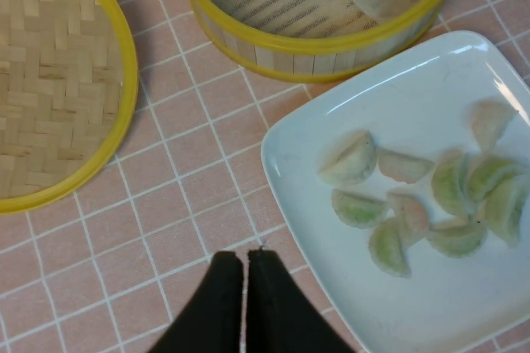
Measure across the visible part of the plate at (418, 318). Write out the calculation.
True size: about 23.9 cm
Edge pixels: (368, 70), (512, 325)
Size in the image = sqrt((512 - 368)^2 + (325 - 70)^2) = 293 px
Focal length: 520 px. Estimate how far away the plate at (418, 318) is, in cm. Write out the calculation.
Depth = focal length * true size / size in the image = 520 * 23.9 / 293 = 42.4 cm
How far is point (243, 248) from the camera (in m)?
0.46
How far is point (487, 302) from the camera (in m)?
0.42
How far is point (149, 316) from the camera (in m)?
0.45
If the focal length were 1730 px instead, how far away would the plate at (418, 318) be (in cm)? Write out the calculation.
Depth = focal length * true size / size in the image = 1730 * 23.9 / 293 = 141.1 cm
